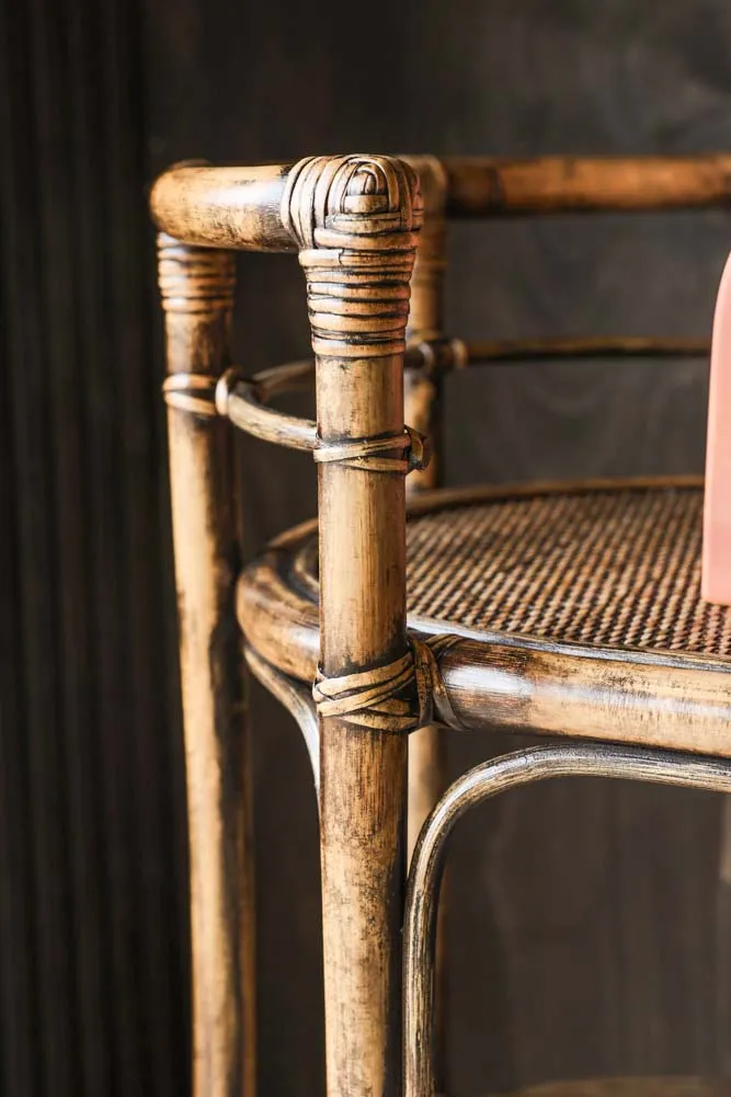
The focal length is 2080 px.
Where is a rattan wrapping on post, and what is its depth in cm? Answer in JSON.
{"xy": [391, 692], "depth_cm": 77.9}
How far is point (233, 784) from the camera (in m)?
0.967
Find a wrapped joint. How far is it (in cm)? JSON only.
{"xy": [355, 250], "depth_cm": 73.8}
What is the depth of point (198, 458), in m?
0.946
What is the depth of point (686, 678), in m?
0.755
